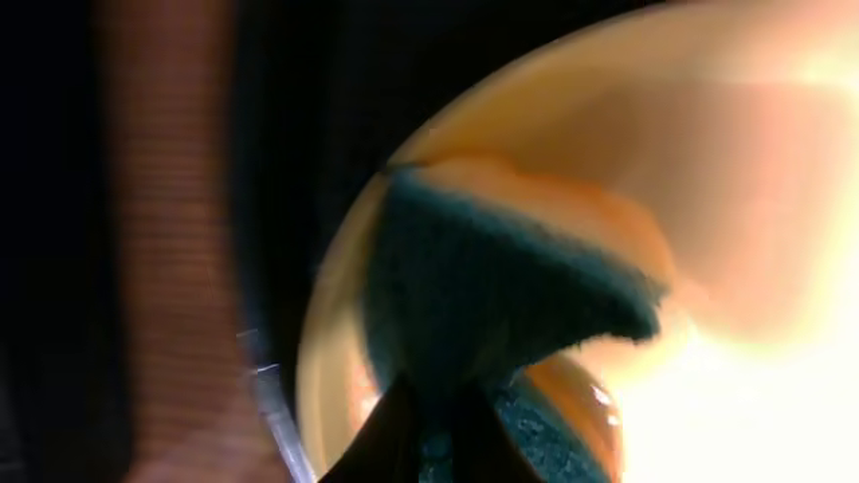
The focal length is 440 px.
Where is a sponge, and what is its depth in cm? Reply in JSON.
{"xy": [520, 267], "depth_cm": 9.8}
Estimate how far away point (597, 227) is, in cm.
10.6
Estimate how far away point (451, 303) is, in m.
0.091
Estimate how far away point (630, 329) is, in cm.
10.9
